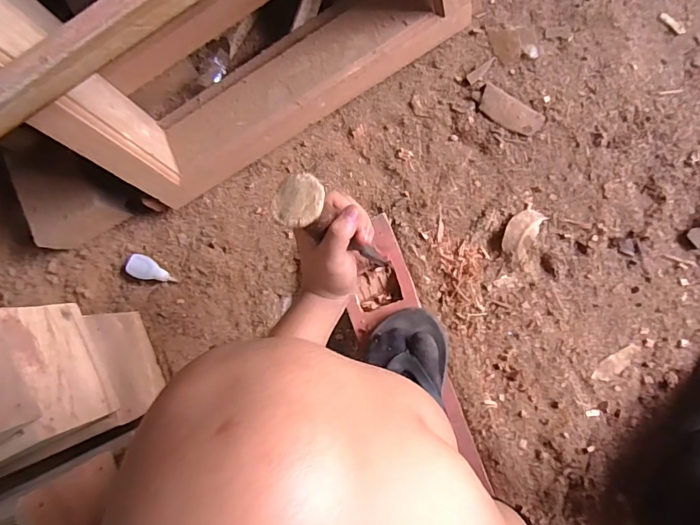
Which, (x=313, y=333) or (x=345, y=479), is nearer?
(x=345, y=479)

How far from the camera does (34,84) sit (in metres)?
0.374

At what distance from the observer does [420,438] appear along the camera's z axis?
20.2 cm

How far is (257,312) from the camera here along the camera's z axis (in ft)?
2.211

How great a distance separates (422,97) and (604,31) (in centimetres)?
25.4

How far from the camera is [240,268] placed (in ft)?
2.205

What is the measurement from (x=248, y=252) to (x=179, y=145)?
18.0 cm

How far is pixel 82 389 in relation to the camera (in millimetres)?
525

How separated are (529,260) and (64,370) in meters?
0.598

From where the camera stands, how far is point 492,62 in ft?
2.051

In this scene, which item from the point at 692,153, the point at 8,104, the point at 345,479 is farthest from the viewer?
the point at 692,153

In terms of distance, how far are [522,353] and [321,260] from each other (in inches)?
14.23

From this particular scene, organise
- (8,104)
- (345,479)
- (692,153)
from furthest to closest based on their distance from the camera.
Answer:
1. (692,153)
2. (8,104)
3. (345,479)

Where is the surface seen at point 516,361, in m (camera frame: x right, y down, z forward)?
(0.229, 0.136, 0.617)

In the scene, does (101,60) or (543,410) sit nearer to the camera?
(101,60)

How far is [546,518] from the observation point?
586 mm

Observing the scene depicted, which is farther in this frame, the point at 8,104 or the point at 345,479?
the point at 8,104

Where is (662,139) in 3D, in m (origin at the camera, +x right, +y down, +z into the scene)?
(0.414, -0.163, 0.594)

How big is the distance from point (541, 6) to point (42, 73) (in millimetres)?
604

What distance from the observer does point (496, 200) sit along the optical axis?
0.626 meters

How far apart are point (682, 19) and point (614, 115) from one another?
0.154m

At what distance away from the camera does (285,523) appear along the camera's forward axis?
0.137m

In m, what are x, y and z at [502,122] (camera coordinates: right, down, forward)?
(0.210, -0.193, 0.616)
